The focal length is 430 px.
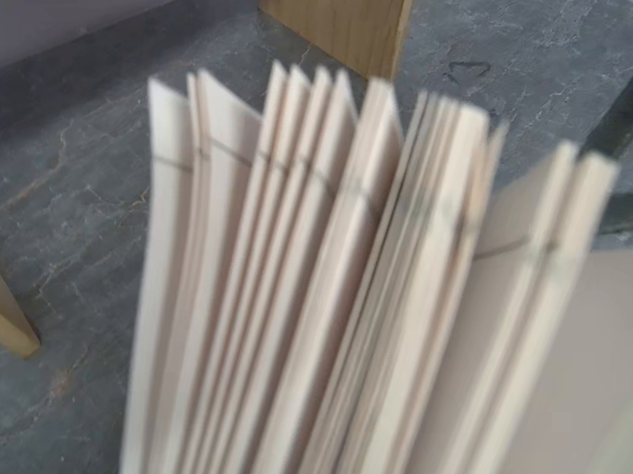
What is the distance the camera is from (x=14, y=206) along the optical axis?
0.352 m

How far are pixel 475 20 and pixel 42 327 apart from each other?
0.523 meters

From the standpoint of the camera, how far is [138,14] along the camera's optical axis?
51.0 centimetres

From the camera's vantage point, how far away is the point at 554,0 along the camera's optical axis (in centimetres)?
54.1

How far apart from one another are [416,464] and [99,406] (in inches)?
11.07

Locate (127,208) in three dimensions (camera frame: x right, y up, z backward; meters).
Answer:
(-0.162, 0.023, -0.356)

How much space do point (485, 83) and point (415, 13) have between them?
129mm

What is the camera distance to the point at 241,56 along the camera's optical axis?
0.472m

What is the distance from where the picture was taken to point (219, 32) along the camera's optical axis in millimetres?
494

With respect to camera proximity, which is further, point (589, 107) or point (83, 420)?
point (589, 107)

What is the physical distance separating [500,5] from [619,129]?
1.532 feet

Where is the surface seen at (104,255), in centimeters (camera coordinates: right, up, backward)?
(-17.1, -1.4, -33.1)

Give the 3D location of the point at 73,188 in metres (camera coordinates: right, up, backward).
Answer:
(-0.217, 0.040, -0.365)

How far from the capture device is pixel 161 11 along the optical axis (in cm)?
51.5

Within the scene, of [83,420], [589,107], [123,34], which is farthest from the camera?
[123,34]

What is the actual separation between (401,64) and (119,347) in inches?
14.85

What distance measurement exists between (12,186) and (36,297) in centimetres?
11.8

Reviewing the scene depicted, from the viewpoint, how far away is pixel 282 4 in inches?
19.28

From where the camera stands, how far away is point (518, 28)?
0.509m

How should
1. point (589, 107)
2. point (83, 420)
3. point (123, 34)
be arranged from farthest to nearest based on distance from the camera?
point (123, 34) → point (589, 107) → point (83, 420)

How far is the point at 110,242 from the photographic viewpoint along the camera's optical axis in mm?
338
